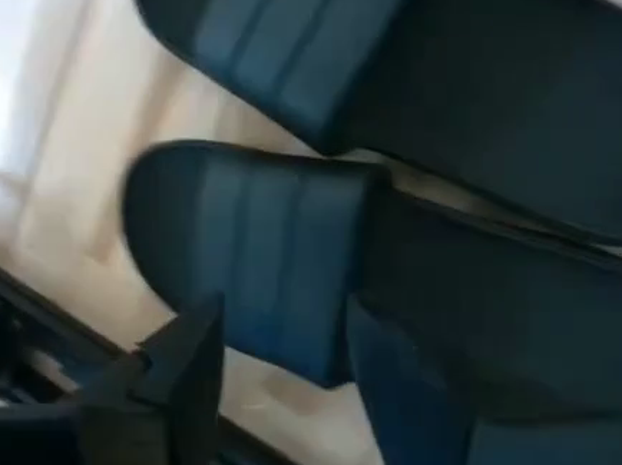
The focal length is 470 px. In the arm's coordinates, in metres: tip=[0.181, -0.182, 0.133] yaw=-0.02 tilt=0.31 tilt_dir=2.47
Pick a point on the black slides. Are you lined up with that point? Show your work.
Black slides: at (384, 268)
Going straight down, the gripper lands at: (321, 244)
Error right in the image ≈ 0.026 m
Error up in the image ≈ -0.012 m
Image right, in the arm's axes = (cos(yaw), sin(yaw)) = (cos(-0.02), sin(-0.02)) = (1.000, -0.020)
Image up, in the arm's axes = (-sin(yaw), cos(yaw)) = (0.020, 1.000)
Move = error right * image right + error up * image up = 0.026 * (1.000, -0.020) + (-0.012) * (0.020, 1.000) = (0.026, -0.013) m
New position = tip + move = (0.181, -0.182) + (0.026, -0.013) = (0.207, -0.195) m
Length of the move = sqrt(0.026^2 + (-0.013)^2) = 0.029 m
Lined up (within 0.02 m)? 0.029 >= 0.02, so no
